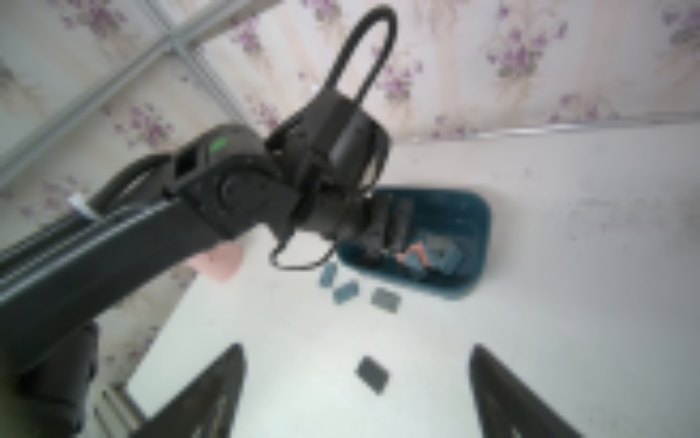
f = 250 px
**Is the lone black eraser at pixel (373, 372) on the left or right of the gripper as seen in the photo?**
right

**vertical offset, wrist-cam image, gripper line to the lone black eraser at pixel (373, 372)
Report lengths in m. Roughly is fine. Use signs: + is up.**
-0.27

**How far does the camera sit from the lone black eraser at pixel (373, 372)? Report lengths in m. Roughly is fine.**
0.36

